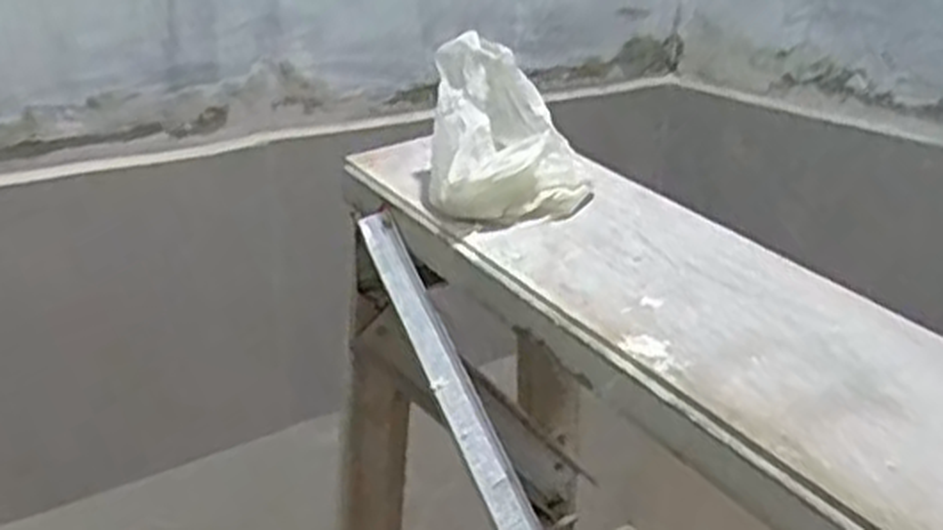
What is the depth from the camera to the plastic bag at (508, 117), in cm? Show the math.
Edge pixels: (474, 31), (474, 220)
True span parallel to the image plane ≈ 16.9 cm
Span in the image = 220 - 31 = 189 px
Focal length ≈ 990 px
Depth = focal length × true span / span in the image = 990 × 16.9 / 189 = 88.5 cm
